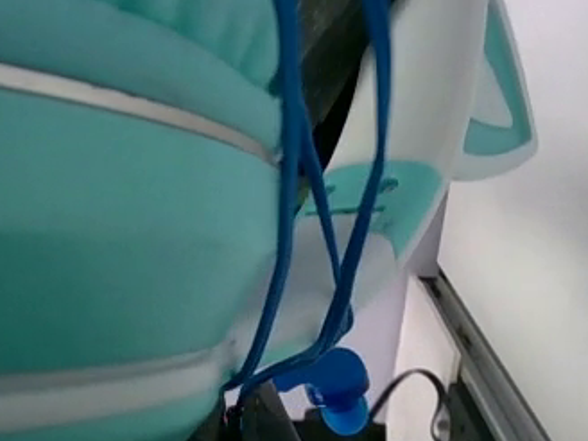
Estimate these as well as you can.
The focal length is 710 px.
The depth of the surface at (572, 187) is 38.2 centimetres.
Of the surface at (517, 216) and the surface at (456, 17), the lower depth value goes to the surface at (456, 17).
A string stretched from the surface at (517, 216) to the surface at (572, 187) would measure 7.9 centimetres.
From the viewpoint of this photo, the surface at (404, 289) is 73.4 centimetres away.
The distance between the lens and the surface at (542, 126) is 43.1 centimetres.
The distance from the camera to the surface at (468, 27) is 16.2 centimetres.
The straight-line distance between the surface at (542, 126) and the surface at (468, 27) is 29.0 centimetres.
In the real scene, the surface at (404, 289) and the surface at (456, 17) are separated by 58.8 centimetres, point to point.
